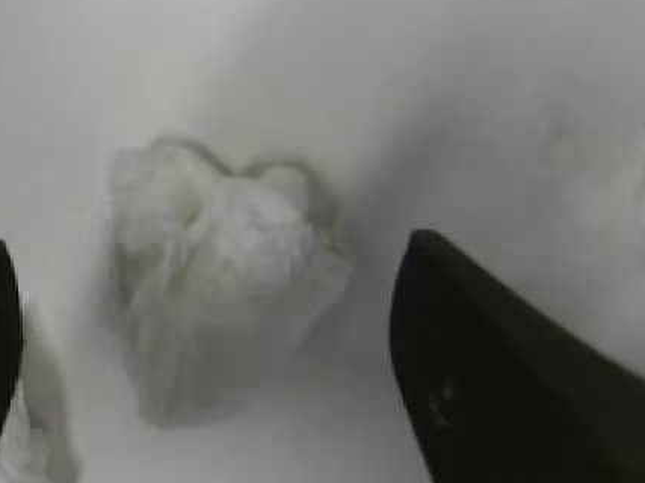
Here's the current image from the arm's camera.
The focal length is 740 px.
Q: I want to know the distance between the gripper fingertips and the white tissue-paper wad located at (227, 269). No need to be exact.
A: Approx. 3cm
